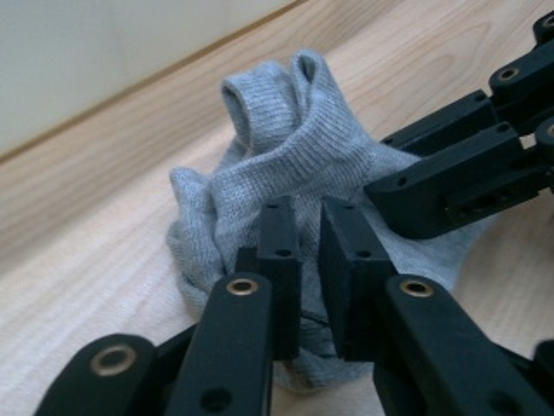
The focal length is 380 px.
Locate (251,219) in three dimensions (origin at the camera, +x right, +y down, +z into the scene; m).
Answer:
(-0.007, 0.003, 0.097)

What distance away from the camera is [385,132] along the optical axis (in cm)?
16.0

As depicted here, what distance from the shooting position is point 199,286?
99mm

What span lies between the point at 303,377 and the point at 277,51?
0.16 m

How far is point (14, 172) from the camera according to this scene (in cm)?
13.3

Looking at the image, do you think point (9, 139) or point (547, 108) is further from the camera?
point (9, 139)

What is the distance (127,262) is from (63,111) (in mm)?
67

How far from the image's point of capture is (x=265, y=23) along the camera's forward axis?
20.3 centimetres

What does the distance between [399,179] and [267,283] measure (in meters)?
0.05

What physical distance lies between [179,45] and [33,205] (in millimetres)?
89

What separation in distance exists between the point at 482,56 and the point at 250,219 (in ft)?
0.58

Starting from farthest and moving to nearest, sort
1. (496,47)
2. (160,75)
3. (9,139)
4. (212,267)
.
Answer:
(496,47), (160,75), (9,139), (212,267)

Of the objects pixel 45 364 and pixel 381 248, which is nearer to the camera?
pixel 381 248

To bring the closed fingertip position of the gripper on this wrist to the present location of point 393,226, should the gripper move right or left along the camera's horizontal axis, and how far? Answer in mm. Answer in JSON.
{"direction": "right", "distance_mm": 24}

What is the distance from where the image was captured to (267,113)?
94 millimetres

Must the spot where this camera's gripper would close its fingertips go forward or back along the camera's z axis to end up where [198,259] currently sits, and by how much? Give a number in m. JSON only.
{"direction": "back", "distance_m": 0.019}

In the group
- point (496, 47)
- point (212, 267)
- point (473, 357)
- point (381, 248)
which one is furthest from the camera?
point (496, 47)

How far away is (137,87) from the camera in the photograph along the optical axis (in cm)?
16.1

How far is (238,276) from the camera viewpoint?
70mm

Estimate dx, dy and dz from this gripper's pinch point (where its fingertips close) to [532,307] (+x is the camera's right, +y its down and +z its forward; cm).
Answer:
(7.3, 2.4, 0.5)

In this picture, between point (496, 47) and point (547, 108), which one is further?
point (496, 47)

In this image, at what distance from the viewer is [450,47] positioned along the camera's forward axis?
20.3 centimetres

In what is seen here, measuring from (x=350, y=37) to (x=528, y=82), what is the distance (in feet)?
0.39

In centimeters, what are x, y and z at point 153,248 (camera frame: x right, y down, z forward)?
(-4.0, 1.3, 12.0)

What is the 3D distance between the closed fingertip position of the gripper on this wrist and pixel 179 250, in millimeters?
39

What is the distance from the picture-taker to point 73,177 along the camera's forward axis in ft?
0.44

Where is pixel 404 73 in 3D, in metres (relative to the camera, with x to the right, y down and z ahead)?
(0.063, -0.066, 0.186)
